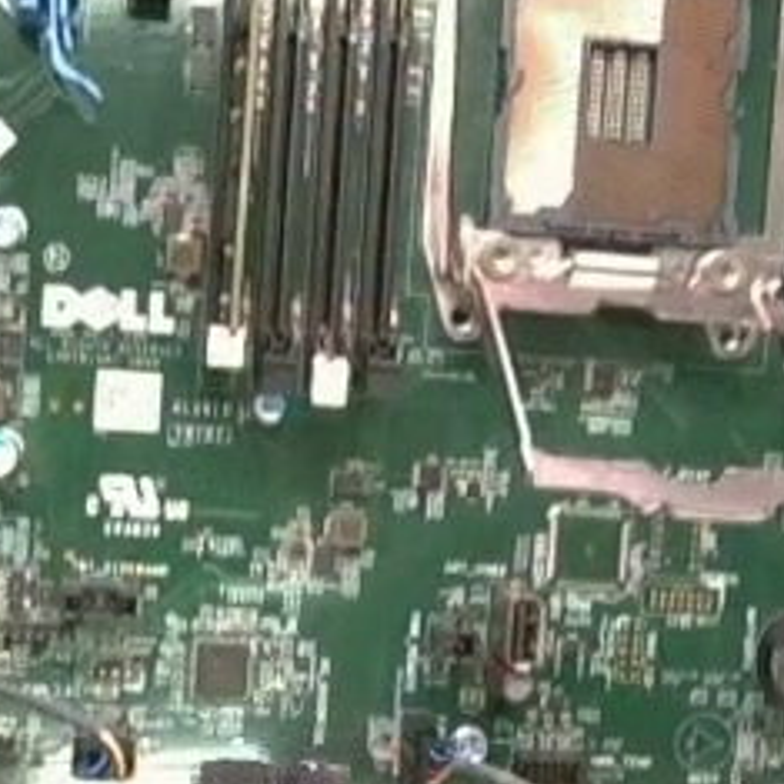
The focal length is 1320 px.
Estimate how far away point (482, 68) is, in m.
0.265
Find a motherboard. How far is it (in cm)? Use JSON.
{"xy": [318, 205], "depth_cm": 26.0}
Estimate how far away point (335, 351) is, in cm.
25.7
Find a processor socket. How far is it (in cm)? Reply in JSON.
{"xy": [622, 41], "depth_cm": 26.5}
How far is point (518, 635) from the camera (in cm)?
26.0
